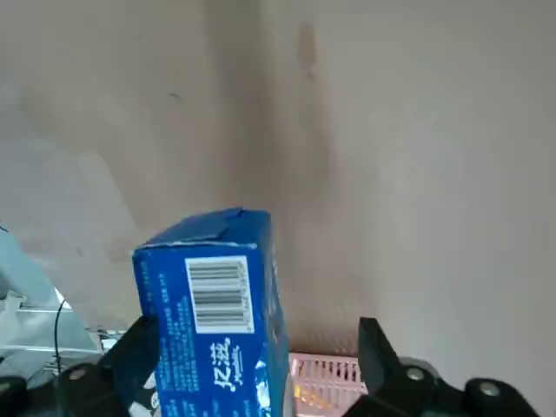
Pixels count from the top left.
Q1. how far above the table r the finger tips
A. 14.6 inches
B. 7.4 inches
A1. A.

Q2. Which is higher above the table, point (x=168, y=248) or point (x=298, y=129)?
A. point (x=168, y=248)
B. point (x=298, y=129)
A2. A.

